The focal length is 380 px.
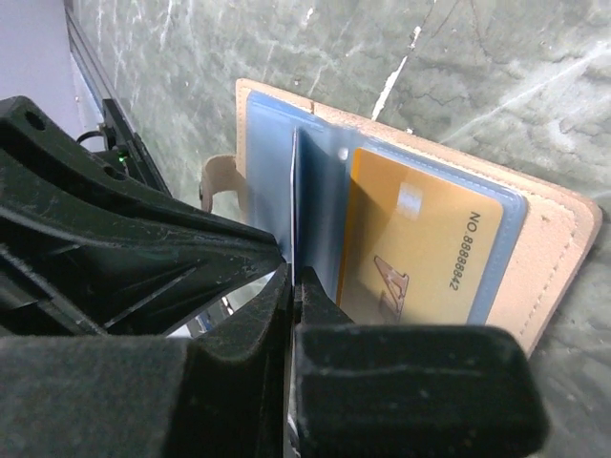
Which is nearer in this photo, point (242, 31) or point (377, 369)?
point (377, 369)

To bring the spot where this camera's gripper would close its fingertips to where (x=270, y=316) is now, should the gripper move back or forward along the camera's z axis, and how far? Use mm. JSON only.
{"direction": "back", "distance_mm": 59}

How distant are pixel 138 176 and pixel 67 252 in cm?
23.9

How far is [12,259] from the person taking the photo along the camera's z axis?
0.405 feet

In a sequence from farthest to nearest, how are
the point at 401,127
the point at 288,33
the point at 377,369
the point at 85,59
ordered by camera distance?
the point at 85,59 → the point at 288,33 → the point at 401,127 → the point at 377,369

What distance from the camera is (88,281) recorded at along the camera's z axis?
5.86 inches

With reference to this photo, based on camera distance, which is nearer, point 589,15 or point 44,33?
point 589,15

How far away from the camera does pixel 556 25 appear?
81 mm

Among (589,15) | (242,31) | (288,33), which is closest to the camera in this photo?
(589,15)

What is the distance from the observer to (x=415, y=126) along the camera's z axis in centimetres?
11.6

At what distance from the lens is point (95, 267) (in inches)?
5.90

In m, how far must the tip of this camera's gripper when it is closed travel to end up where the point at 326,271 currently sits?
0.01

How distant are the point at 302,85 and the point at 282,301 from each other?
3.71 inches

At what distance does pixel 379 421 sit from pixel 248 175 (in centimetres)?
17.4

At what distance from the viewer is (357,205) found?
13.4 cm

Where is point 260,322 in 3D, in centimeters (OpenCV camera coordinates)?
(-1.2, 2.2, 8.6)

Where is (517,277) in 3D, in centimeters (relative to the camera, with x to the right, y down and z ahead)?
(5.2, 1.3, 9.5)

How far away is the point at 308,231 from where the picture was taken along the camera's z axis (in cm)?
16.2

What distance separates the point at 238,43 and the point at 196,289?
0.12m

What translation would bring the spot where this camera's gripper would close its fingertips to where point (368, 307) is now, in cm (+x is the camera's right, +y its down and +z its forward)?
(2.4, 1.4, -0.7)

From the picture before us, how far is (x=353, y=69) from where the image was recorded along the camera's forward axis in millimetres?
130

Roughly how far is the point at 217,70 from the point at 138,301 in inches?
5.19

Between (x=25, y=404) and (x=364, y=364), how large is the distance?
28 mm

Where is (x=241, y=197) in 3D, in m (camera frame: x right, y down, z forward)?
(-0.040, -0.016, 0.209)

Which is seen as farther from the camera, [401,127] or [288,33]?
[288,33]

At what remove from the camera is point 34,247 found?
131 millimetres

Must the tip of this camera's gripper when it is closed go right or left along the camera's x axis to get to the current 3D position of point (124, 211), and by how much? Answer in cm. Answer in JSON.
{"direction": "left", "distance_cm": 7.5}
